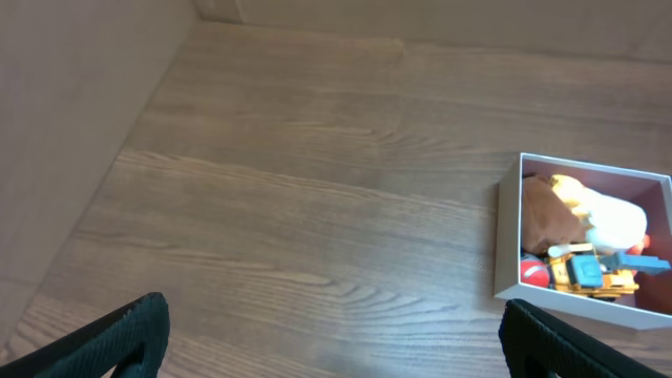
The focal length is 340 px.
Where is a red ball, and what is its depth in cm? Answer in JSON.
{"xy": [536, 276], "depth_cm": 44.2}
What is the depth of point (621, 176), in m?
0.468
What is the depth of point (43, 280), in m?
0.540
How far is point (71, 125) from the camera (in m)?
0.540
